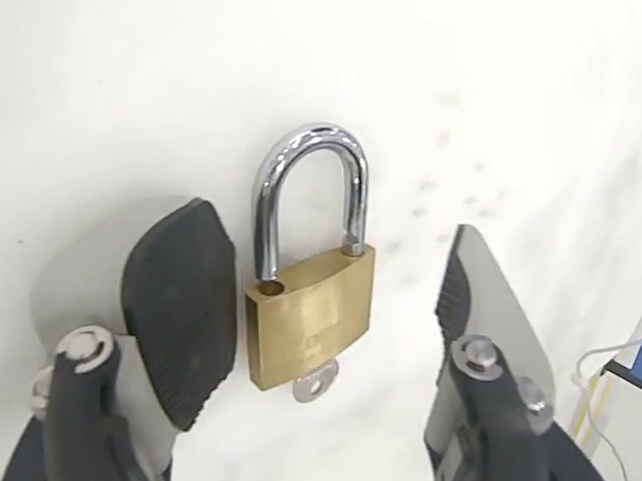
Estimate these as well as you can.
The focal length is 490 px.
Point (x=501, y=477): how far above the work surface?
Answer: 8.7 centimeters
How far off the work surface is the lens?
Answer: 10.3 centimeters
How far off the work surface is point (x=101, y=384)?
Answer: 3.8 centimeters
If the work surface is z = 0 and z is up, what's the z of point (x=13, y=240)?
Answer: 0.0 centimeters
